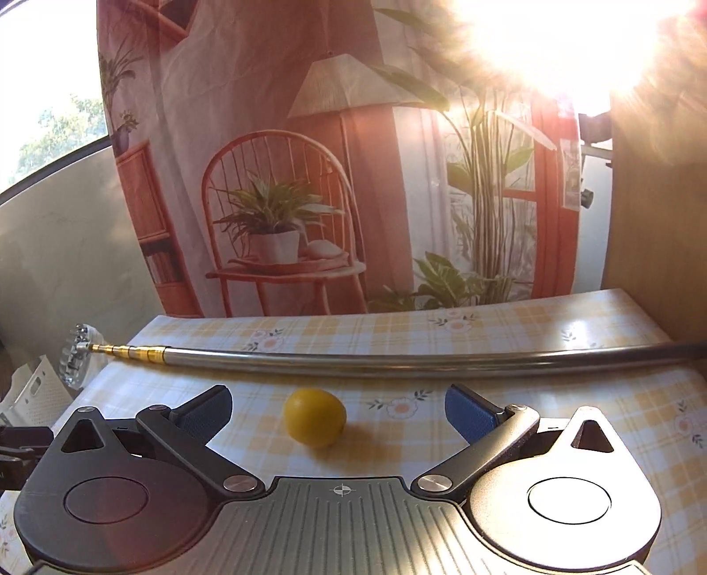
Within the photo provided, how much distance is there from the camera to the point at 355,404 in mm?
343

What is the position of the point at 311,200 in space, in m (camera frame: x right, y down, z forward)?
(-0.063, -0.248, 0.716)

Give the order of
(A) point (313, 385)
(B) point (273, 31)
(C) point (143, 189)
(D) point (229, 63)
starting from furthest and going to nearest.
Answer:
(C) point (143, 189) → (D) point (229, 63) → (B) point (273, 31) → (A) point (313, 385)

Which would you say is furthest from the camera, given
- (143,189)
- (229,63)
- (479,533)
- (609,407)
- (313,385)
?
(143,189)

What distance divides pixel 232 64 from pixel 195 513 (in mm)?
828

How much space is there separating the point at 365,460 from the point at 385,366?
10.9 cm

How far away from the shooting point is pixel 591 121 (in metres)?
0.533

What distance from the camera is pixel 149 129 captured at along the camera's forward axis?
0.706 m

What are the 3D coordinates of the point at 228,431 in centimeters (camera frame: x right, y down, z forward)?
(-12.2, 13.3, 33.3)

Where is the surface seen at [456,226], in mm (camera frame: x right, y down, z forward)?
(246, -176, 653)

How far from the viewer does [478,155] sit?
55.9cm

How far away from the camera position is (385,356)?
359mm

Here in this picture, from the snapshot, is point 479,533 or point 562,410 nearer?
point 479,533

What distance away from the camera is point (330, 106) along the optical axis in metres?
0.587

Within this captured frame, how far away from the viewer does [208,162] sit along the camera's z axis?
28.58 inches

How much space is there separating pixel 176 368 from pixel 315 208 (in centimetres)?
46.1

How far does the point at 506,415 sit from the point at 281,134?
2.363ft

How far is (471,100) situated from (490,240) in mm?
296

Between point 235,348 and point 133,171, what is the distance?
28.87 inches

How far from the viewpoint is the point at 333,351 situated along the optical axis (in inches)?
17.10

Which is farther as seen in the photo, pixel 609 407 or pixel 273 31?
pixel 273 31

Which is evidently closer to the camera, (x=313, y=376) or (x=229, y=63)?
(x=313, y=376)

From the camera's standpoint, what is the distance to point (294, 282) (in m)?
0.843
